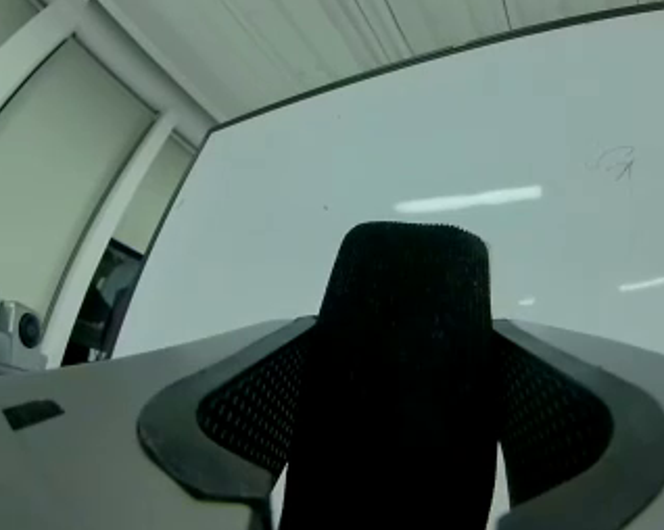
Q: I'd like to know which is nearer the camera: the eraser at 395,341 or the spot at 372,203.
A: The eraser at 395,341 is nearer.
